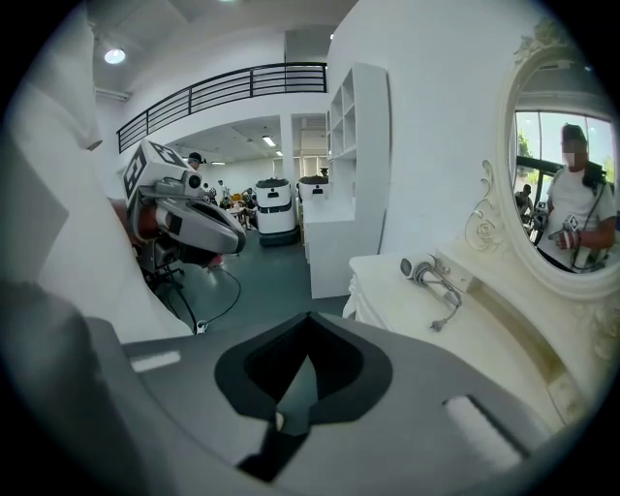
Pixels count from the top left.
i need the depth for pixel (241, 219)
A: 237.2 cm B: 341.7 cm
B
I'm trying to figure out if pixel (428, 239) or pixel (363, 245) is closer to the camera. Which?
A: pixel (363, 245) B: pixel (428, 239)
B
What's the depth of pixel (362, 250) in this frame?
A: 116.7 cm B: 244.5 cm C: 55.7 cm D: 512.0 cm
A
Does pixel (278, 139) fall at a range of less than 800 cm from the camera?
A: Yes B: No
A
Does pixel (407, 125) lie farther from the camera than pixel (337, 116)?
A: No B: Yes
A
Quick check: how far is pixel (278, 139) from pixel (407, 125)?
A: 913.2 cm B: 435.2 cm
B
